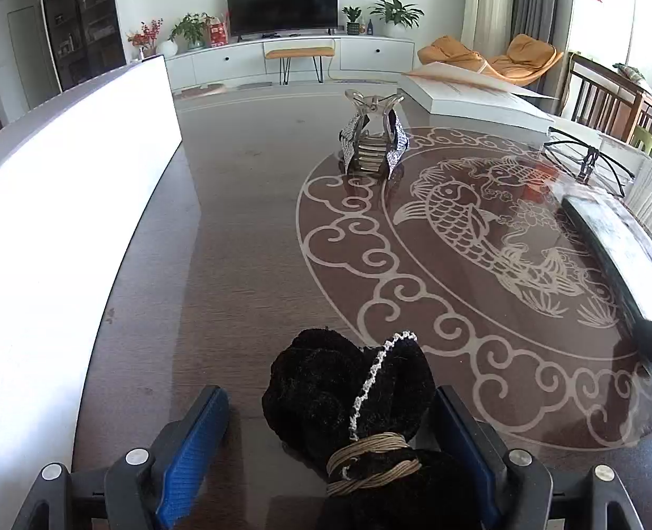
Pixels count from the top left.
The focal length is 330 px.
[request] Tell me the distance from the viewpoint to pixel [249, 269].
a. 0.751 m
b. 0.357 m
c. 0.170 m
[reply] c.
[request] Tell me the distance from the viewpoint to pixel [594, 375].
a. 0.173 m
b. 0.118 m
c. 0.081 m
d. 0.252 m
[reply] b.
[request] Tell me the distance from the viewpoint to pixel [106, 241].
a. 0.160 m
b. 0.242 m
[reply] a.
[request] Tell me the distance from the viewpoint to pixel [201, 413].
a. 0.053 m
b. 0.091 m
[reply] b.
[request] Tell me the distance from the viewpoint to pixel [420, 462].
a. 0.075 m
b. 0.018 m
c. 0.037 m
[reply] a.
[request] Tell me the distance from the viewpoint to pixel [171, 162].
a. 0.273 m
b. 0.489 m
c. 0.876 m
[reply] a.
